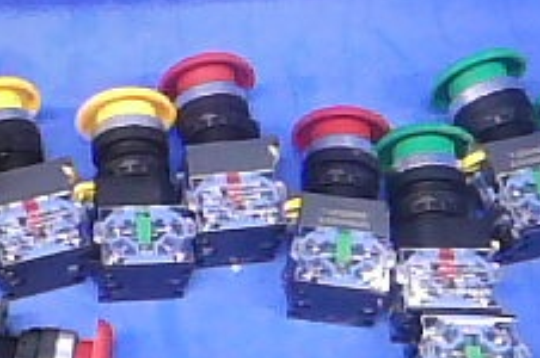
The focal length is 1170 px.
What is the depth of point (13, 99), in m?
0.439
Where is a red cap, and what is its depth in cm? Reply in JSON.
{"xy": [211, 65], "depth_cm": 45.0}
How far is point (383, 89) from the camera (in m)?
0.486
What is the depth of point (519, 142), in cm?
43.9
